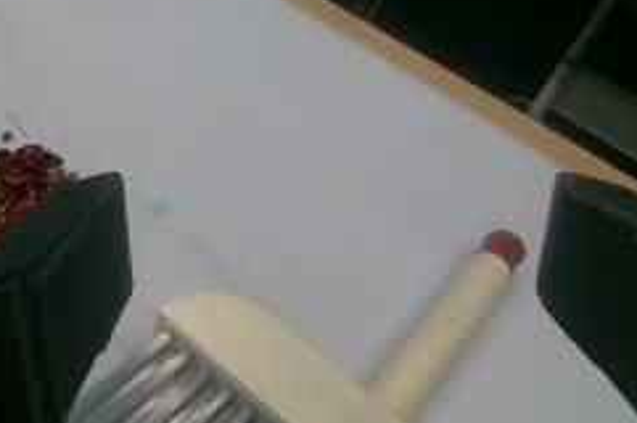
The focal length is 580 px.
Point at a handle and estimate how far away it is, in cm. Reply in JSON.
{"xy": [405, 382], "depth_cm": 22.4}
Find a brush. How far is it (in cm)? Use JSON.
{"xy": [225, 421], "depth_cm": 18.5}
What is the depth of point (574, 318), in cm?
8.9
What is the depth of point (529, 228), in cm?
34.7
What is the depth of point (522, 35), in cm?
167.3
